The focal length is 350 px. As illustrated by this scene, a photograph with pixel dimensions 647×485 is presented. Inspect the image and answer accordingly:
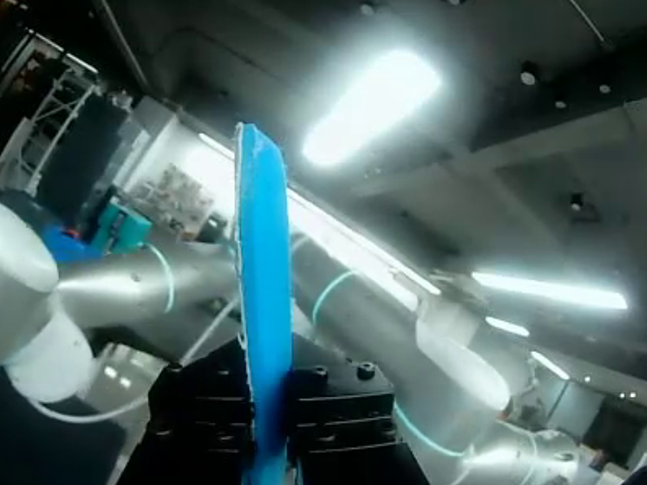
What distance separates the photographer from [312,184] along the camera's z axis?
5.924 meters

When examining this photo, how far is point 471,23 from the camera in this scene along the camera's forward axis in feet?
6.142

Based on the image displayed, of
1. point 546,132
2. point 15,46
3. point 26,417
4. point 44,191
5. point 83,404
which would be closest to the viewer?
point 26,417

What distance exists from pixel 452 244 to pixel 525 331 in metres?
2.340

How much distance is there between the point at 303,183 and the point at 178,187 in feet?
7.228

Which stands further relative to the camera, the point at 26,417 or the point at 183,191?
the point at 183,191

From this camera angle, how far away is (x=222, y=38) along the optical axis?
3.458 meters

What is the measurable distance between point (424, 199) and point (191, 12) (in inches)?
154.07

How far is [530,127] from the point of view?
2189 millimetres

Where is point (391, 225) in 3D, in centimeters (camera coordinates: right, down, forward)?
(121.4, -28.7, 601.1)

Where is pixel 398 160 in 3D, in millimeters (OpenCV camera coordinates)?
(949, -997, 4131)

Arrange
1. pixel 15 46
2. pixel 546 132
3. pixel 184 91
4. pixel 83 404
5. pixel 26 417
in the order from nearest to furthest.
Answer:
pixel 26 417, pixel 83 404, pixel 546 132, pixel 15 46, pixel 184 91

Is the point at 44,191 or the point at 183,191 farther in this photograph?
the point at 183,191

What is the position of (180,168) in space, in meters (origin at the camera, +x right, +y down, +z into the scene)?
(-2.508, -1.294, 5.589)

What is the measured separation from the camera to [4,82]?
2803 mm

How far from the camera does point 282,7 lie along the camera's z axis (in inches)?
102.74

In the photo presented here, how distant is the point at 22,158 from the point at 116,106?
308.2cm

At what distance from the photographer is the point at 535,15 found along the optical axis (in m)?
1.487

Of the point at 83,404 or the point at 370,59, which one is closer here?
the point at 83,404

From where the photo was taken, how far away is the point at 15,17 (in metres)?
2.321

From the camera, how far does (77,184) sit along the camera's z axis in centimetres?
149.7

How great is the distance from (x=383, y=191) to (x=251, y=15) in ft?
9.648

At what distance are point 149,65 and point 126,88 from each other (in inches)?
38.63
